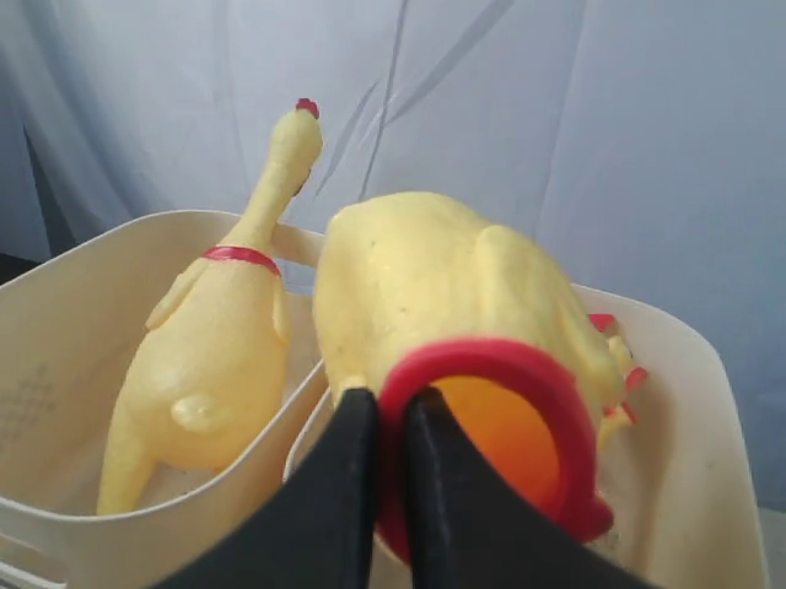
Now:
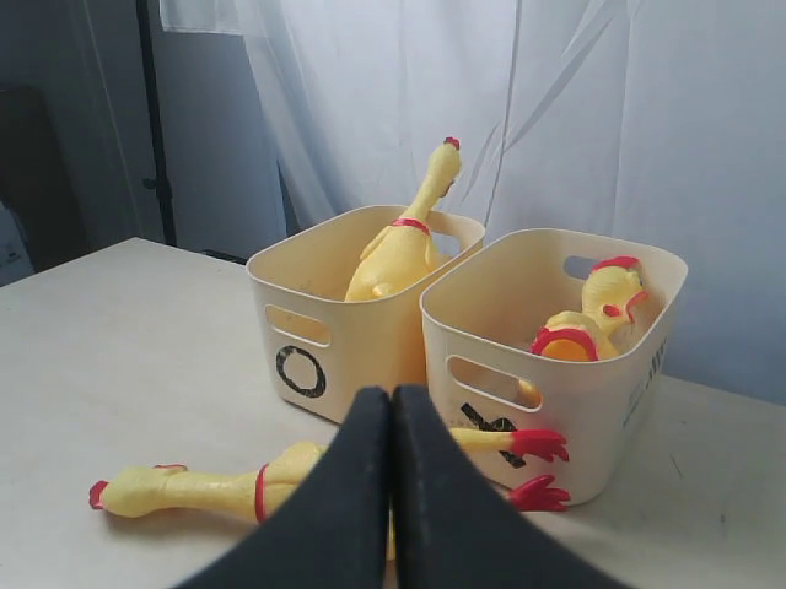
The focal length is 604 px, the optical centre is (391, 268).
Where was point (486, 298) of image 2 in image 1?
hidden
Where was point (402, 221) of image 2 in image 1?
[228, 251]
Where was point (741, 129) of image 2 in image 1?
[742, 119]
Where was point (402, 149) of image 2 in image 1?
[219, 107]
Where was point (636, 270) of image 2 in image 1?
[618, 334]
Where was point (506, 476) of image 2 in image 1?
out of view
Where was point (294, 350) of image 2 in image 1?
out of view
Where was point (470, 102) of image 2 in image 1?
[333, 42]
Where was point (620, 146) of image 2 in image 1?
[562, 131]
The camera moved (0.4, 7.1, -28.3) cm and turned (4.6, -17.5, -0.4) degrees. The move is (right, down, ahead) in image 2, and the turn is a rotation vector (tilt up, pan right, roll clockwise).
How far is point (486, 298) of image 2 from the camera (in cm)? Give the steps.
Match in image 1: hidden, so can't triangulate
Depth by eye ≈ 61.4 cm
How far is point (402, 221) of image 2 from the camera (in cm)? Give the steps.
Match in image 1: (228, 251)
Lens distortion: small
Without the rotation = (228, 251) rotated by (-4.6, 17.5, 0.4) degrees = (416, 299)
Shift in y = 299 − 221 = 78 px
Pixels from centre = 299 − 268 = 31 px
Depth = (focal length × move down − pixels from centre × move ahead) ÷ shift = (604 × 7.1 − 31 × (-28.3)) ÷ 78 = (4288.4 − (-877.3)) ÷ 78 = 5165.7 ÷ 78 = 66.2 cm
